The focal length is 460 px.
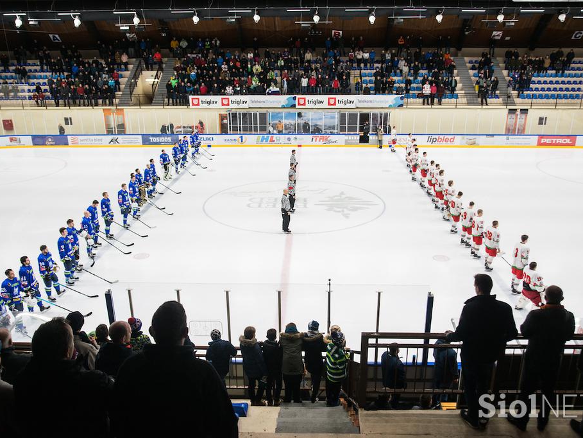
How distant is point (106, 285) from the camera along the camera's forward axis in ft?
30.0

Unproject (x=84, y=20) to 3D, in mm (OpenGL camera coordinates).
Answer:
(-12338, 11822, -27529)

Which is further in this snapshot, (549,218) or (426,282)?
(549,218)

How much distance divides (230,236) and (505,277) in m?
6.49

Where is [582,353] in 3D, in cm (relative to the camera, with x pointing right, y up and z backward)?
(195, -90, -307)

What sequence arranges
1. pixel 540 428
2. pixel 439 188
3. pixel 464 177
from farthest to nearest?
pixel 464 177
pixel 439 188
pixel 540 428

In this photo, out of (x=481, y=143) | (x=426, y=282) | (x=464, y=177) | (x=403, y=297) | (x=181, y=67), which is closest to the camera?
(x=403, y=297)

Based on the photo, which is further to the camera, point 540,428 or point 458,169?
point 458,169

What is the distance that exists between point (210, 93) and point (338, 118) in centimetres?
804

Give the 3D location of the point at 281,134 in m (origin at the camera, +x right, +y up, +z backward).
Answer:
(-0.58, 4.77, -26.02)

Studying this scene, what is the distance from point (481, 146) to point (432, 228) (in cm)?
1489

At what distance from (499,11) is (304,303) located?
24.2 meters

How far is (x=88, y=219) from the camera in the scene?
10.6 m

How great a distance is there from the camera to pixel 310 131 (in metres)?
26.8

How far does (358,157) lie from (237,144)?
7.37 metres

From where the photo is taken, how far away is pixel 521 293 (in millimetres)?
8269

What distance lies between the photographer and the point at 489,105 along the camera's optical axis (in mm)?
26725

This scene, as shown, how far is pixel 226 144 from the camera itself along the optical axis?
26.0 m

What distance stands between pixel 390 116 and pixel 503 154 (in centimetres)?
661

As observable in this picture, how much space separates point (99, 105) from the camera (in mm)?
27634

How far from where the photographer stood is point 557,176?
59.5 feet

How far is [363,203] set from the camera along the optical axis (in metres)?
14.7

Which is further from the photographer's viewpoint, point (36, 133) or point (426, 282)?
point (36, 133)
